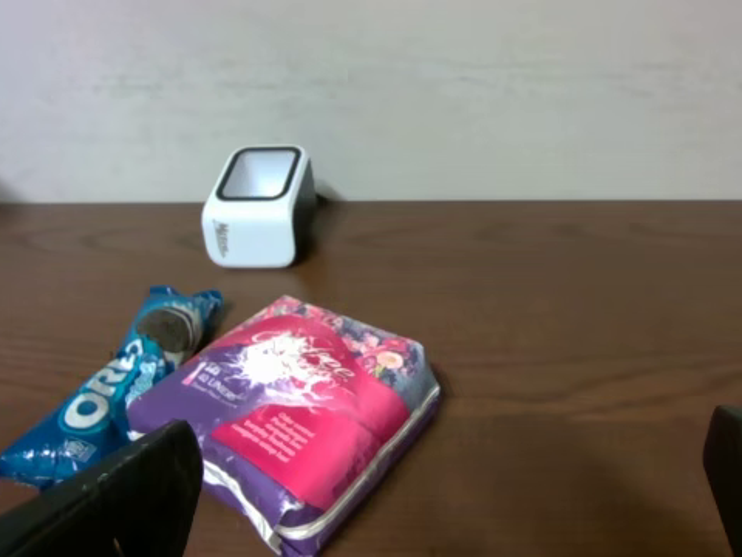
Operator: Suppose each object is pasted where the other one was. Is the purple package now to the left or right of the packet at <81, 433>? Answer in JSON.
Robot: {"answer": "left"}
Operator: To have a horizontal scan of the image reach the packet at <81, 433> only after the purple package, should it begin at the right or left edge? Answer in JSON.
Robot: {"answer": "right"}
